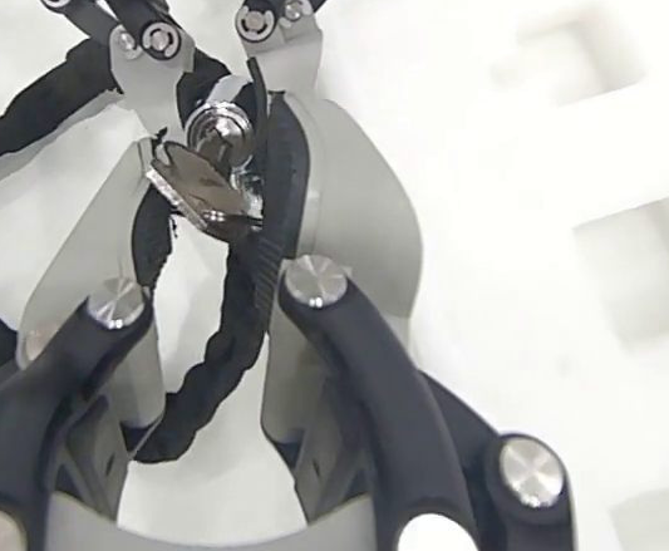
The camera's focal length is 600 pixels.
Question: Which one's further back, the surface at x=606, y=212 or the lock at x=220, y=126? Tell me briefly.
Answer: The surface at x=606, y=212, it's more distant.

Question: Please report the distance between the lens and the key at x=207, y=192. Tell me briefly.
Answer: It's 11.6 centimetres away.

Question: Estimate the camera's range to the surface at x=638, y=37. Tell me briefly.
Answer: I'd estimate 26.3 centimetres.

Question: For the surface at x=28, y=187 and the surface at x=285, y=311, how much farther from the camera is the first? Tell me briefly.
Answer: Approximately 18.4 centimetres.

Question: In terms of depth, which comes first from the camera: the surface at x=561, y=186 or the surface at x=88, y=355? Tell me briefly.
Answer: It's the surface at x=88, y=355.

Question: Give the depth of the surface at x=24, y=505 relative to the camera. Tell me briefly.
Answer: I'd say 6.3 centimetres.

